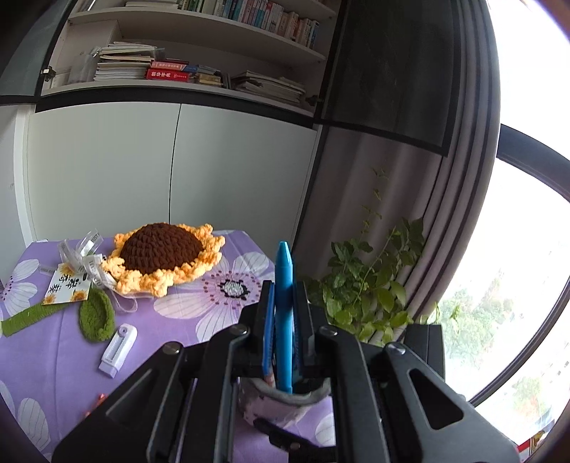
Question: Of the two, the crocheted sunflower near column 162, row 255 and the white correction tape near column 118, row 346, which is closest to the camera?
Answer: the white correction tape

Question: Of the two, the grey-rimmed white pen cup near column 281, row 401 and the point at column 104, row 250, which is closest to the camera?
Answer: the grey-rimmed white pen cup near column 281, row 401

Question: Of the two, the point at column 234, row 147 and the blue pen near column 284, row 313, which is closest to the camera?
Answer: the blue pen near column 284, row 313

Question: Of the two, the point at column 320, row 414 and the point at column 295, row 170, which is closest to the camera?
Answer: the point at column 320, row 414

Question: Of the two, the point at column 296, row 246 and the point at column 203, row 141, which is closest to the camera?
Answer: the point at column 203, row 141

